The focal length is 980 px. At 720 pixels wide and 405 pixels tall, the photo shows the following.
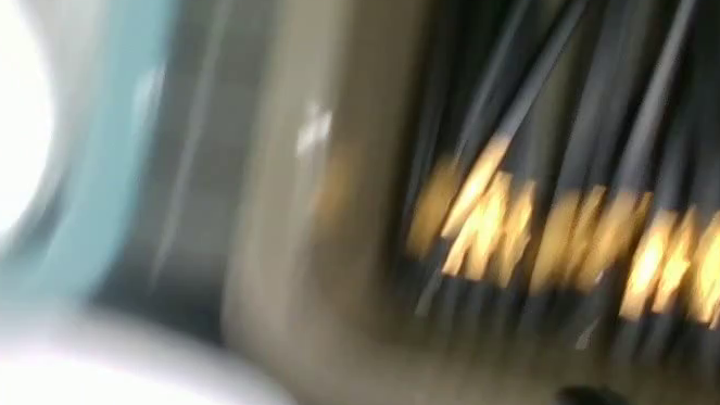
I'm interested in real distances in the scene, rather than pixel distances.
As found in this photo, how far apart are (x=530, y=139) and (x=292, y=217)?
0.087 meters

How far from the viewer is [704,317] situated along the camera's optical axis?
10.74 inches

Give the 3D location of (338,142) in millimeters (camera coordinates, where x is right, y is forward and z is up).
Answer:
(-5, 224, 14)

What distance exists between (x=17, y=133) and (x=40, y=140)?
10 mm

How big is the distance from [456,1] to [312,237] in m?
0.096

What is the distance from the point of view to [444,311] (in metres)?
0.273

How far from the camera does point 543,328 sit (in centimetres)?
27.4

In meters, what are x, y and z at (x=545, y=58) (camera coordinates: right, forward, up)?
(0.052, 0.279, 0.041)

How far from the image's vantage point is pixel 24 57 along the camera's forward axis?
26.0 cm

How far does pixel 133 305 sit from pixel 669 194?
160mm

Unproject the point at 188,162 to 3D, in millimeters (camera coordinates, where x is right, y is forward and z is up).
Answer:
(-53, 303, 12)

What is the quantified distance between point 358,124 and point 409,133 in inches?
1.66

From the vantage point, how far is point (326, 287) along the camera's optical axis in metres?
0.224

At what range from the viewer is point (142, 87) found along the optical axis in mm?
225

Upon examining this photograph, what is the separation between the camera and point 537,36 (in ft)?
0.922

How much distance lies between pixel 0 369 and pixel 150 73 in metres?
0.128

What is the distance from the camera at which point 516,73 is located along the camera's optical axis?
0.281 meters

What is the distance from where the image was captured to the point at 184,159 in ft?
0.995
